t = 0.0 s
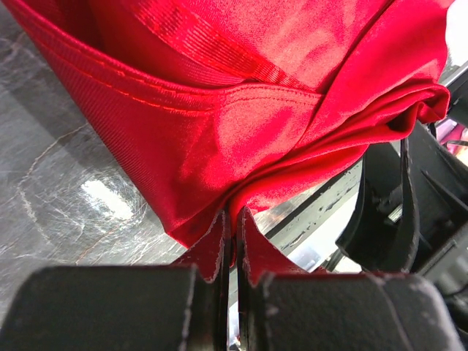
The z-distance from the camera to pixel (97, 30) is 71 mm.
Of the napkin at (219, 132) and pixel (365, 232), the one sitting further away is pixel (365, 232).
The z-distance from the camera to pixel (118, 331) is 29 mm.
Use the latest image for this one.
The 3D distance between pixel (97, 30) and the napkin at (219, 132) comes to 60 mm.
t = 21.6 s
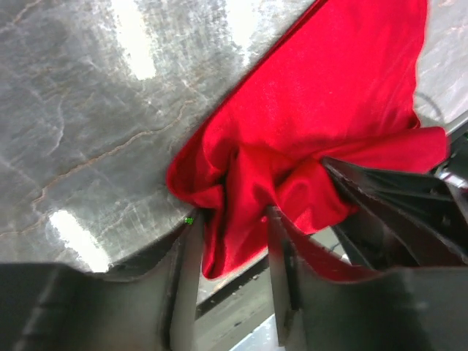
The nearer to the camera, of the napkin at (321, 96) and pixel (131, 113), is pixel (131, 113).
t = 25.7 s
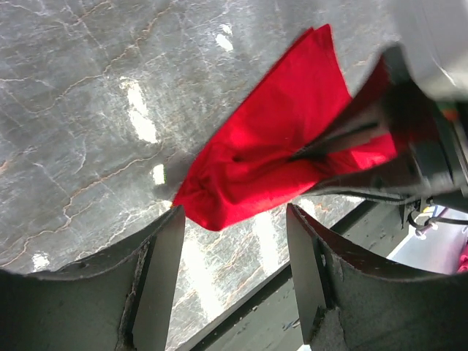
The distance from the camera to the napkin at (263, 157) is 220 mm.
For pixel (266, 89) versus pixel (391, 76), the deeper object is pixel (266, 89).
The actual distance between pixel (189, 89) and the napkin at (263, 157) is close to 76 mm.
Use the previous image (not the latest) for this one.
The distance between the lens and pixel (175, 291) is 77 mm.
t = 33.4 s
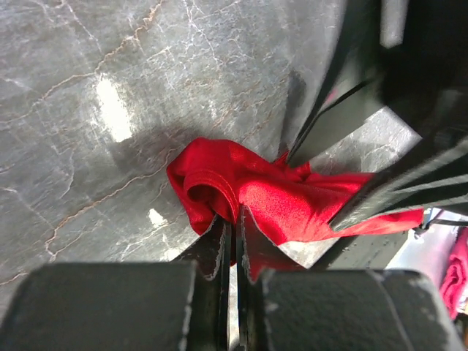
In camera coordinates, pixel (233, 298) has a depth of 89 mm.
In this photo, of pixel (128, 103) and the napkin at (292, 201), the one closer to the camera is pixel (128, 103).
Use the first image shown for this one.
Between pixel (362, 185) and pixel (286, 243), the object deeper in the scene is pixel (286, 243).
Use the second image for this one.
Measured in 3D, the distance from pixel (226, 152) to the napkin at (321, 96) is 71 mm.
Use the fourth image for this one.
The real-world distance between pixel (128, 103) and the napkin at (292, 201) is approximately 106 mm.
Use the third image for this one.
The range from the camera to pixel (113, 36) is 147 mm.
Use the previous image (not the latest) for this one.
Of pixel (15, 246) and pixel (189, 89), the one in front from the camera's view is pixel (15, 246).
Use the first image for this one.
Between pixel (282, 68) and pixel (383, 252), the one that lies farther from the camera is pixel (383, 252).
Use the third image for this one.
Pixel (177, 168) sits 190 mm from the camera.
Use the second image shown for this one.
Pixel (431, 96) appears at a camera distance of 284 mm.
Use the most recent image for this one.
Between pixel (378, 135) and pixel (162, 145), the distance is 253 mm.
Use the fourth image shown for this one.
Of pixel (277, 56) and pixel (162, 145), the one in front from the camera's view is pixel (162, 145).
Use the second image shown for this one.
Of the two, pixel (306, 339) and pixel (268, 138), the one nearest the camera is pixel (306, 339).
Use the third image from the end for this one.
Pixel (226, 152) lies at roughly 141 mm from the camera.
